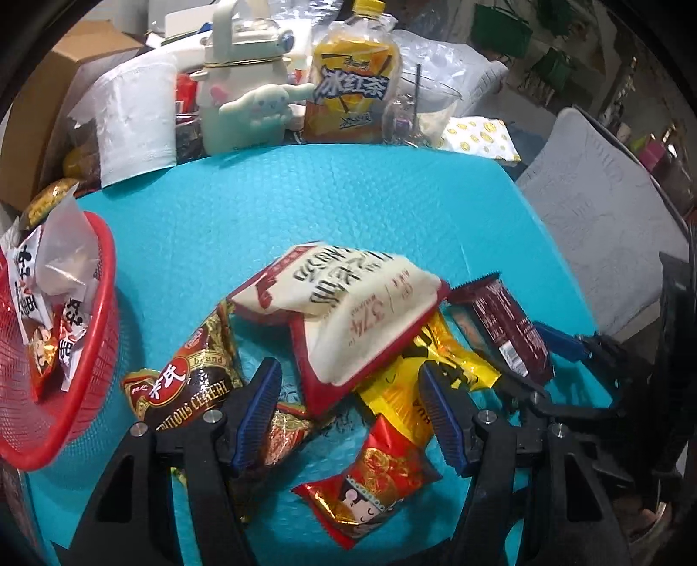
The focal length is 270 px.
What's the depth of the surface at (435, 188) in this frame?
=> Approx. 24.7 cm.
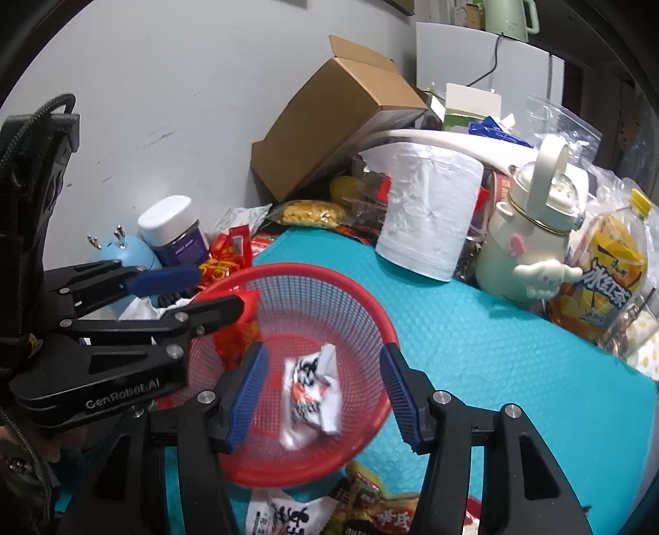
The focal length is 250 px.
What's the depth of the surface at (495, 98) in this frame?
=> Approx. 33.0 cm.
